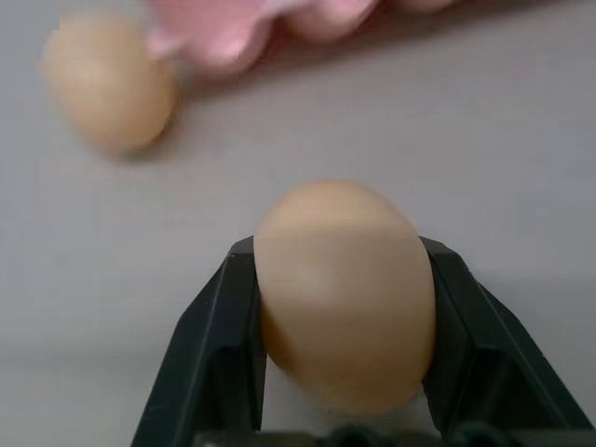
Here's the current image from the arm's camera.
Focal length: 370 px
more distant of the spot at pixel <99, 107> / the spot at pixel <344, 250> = spot at pixel <99, 107>
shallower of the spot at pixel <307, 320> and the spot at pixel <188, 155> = spot at pixel <307, 320>
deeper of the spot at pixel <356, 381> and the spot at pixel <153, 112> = spot at pixel <153, 112>
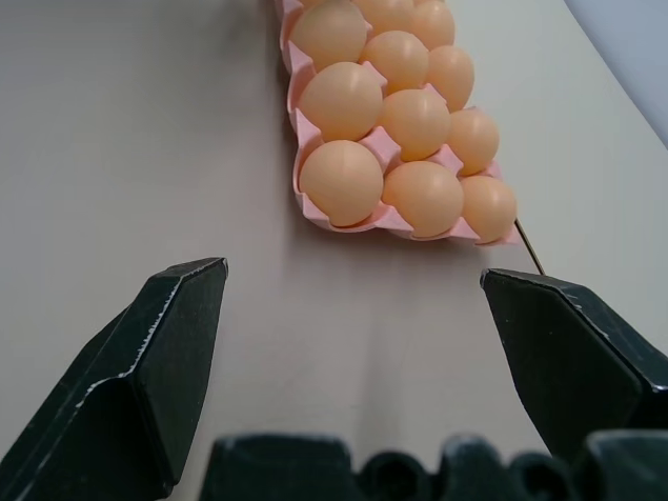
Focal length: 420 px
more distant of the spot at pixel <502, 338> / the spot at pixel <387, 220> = spot at pixel <387, 220>
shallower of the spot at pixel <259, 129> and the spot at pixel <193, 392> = spot at pixel <193, 392>
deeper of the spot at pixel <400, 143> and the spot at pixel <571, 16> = spot at pixel <571, 16>
